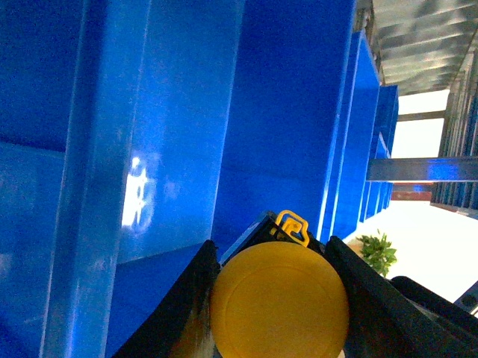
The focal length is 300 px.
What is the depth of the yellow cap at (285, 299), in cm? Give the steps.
Real size ≈ 3.5 cm
Edges: (210, 299), (346, 299)
Size in the image = 346 - 210 = 136 px
Distance from the camera = focal length * real size / size in the image = 300 * 3.5 / 136 = 7.7 cm
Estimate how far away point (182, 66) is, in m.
0.390
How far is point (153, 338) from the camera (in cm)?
6.0
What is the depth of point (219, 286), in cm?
7.8
